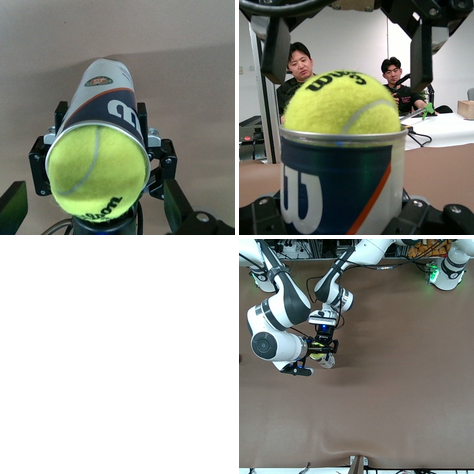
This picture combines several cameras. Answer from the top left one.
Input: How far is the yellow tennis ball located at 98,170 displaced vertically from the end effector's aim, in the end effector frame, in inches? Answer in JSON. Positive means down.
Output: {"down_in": -0.4}
